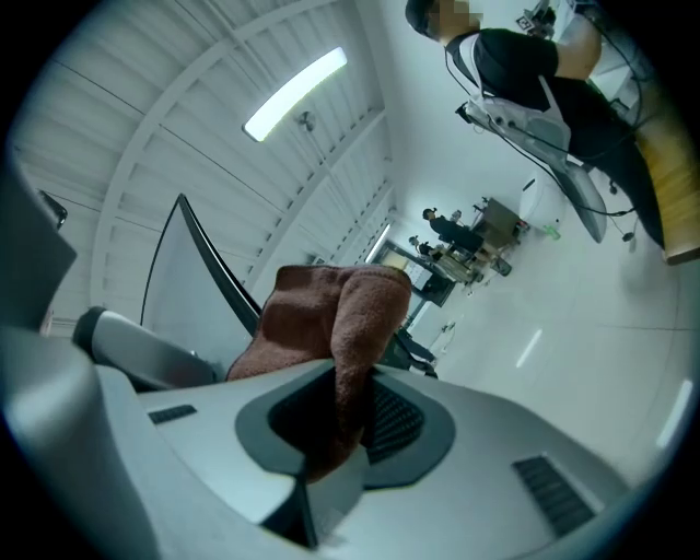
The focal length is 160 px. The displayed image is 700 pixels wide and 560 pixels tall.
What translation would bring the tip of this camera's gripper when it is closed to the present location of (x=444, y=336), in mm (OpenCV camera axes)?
(2006, 1142, 2849)

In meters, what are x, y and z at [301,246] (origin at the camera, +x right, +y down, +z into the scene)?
(-0.728, -0.505, 2.681)

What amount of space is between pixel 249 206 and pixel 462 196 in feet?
11.082

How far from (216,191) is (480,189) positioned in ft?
11.609

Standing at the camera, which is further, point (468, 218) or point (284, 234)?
point (468, 218)

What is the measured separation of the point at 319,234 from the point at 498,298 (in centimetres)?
299.3

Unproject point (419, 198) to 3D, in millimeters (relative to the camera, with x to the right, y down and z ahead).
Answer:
(1738, -1844, 3500)

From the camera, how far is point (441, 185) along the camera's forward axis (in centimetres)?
264.6

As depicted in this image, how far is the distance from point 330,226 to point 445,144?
2.323 metres

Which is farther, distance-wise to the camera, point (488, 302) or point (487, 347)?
point (488, 302)

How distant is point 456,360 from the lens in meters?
1.928

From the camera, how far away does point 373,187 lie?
3361 millimetres

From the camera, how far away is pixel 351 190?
284.4 centimetres

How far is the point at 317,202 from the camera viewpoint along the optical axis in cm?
237.5

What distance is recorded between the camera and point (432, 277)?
15.658ft

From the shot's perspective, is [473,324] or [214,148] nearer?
[214,148]

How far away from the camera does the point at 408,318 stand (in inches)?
191.31

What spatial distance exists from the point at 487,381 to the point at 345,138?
10.946 ft

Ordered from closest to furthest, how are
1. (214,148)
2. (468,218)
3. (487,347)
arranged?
(214,148) → (487,347) → (468,218)

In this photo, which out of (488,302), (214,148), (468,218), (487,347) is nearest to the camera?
(214,148)

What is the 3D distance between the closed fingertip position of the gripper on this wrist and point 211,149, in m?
1.769

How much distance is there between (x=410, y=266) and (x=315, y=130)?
4450 millimetres

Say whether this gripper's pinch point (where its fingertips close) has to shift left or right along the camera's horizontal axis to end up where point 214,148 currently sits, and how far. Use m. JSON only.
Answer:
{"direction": "left", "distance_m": 1.078}

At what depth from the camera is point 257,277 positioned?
2.028 m

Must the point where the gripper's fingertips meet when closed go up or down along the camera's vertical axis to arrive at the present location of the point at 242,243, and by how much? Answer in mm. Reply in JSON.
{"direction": "up", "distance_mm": 451}

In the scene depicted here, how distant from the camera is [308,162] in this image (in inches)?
71.40

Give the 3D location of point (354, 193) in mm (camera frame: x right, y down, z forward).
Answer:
(183, -1603, 2968)
